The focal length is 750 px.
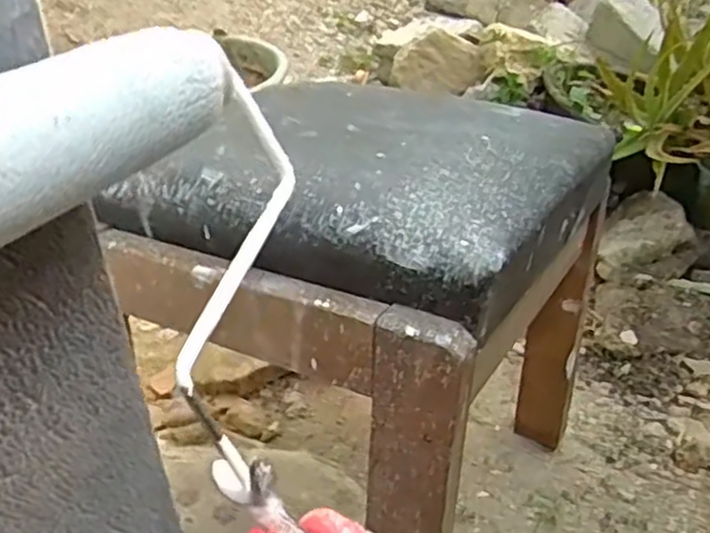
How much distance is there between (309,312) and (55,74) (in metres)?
0.239

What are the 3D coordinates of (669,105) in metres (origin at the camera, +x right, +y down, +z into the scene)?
(0.508, -0.260, 1.187)

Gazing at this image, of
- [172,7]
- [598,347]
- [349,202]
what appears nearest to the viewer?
[349,202]

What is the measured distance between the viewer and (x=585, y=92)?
1.505m

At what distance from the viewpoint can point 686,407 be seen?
3.172ft

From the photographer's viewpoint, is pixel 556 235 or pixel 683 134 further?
pixel 683 134

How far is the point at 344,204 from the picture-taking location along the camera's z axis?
0.494m

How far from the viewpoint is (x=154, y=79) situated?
0.305 meters

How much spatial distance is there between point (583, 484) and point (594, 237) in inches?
11.45

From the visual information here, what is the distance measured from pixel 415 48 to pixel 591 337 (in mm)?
798

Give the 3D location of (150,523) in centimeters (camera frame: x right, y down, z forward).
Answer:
(-13.2, 16.6, 48.5)

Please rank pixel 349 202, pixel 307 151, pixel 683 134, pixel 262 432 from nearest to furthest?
pixel 349 202
pixel 307 151
pixel 262 432
pixel 683 134

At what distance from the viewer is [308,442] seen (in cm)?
92.5

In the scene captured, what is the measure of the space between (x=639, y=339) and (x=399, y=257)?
2.355ft

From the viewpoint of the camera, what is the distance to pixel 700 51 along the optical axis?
122.0 cm

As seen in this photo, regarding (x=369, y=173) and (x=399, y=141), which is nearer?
(x=369, y=173)

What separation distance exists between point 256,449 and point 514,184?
20.25 inches

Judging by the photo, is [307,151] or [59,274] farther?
[307,151]

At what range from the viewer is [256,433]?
0.923 meters

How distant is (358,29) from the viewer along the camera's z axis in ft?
8.157

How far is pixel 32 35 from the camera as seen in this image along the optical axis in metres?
0.323

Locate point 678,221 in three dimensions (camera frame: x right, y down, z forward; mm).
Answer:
(529, -73, 1200)

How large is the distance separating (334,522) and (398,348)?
147mm
